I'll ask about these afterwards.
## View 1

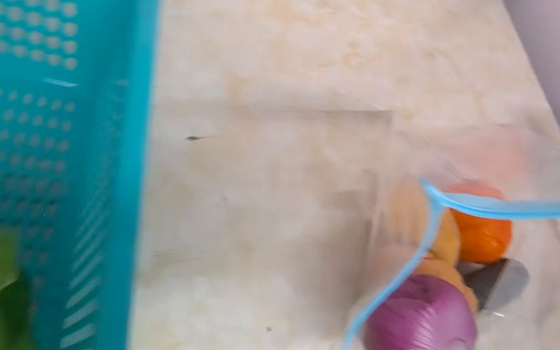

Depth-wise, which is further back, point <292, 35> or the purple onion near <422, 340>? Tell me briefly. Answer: Point <292, 35>, it's more distant.
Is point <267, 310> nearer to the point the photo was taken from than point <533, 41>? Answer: yes
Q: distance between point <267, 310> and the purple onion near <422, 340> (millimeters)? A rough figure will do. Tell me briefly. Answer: roughly 120 millimeters
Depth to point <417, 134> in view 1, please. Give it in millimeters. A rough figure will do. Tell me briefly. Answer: Point <417, 134> in view 1 sits about 455 millimeters away.
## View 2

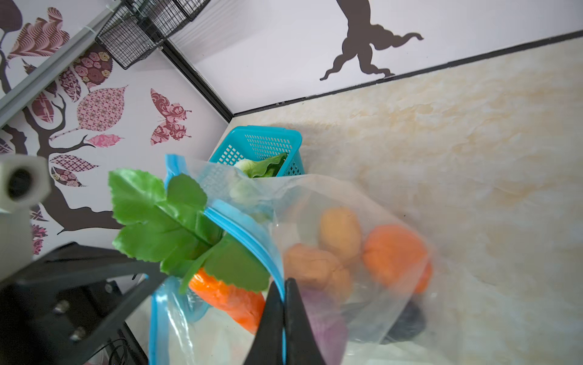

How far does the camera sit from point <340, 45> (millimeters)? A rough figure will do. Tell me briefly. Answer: Its depth is about 516 millimeters.
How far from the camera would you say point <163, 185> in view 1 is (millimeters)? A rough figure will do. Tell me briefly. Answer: That's 309 millimeters.
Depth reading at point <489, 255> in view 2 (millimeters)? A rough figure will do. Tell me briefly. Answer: 247 millimeters, roughly.
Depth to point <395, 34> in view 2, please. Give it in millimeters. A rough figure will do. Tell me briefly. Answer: Maybe 456 millimeters.
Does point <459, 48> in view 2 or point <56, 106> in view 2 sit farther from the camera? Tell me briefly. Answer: My answer is point <56, 106> in view 2.
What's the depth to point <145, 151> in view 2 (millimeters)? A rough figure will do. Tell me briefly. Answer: Around 678 millimeters.
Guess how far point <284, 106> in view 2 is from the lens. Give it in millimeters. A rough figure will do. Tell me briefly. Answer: Looks like 684 millimeters.
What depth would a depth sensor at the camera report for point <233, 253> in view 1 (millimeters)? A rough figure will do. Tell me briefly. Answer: Roughly 310 millimeters from the viewpoint.
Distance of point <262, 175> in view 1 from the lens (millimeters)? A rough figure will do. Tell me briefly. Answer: Estimated at 350 millimeters.
